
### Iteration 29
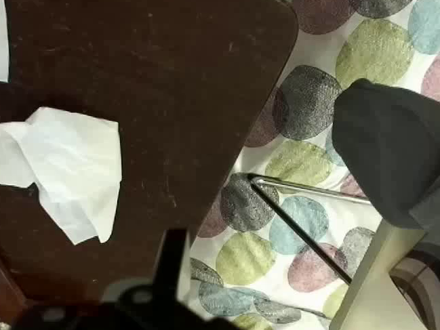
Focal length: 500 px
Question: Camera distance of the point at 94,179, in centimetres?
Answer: About 51 cm


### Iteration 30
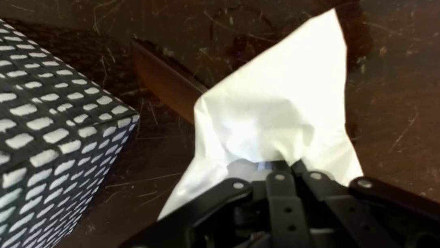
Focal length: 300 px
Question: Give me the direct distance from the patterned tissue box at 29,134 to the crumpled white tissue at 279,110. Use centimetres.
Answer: About 10 cm

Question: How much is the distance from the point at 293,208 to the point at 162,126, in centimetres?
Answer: About 12 cm

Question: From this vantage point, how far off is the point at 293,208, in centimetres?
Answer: About 10 cm


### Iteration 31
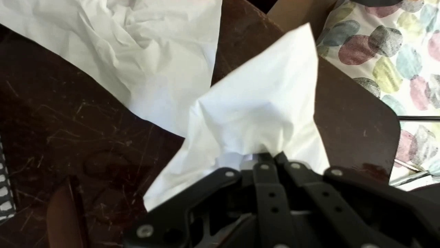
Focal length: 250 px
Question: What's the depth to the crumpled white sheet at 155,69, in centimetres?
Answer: About 22 cm

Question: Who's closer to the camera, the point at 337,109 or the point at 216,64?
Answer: The point at 216,64

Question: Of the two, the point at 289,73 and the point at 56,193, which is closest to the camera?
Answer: The point at 289,73

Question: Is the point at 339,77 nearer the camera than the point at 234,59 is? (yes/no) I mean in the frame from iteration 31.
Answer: No

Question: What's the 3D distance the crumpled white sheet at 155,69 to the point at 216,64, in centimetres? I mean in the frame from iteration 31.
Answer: About 7 cm

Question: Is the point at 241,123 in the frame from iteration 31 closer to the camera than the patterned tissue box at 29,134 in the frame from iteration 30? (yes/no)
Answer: No

